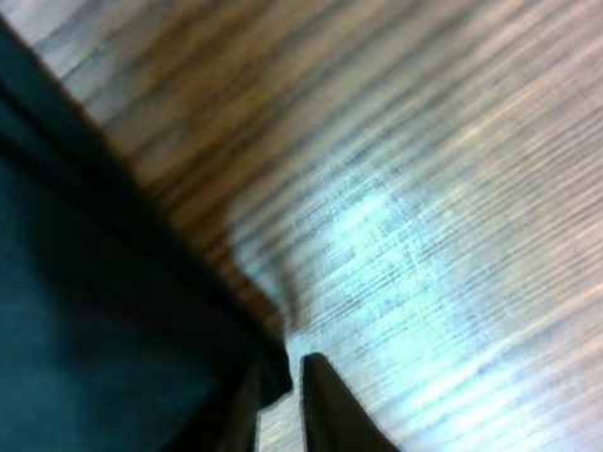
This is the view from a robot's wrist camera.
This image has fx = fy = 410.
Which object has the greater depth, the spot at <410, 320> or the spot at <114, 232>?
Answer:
the spot at <410, 320>
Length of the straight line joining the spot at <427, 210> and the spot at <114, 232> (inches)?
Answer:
2.7 in
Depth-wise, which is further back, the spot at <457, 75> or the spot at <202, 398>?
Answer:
the spot at <202, 398>
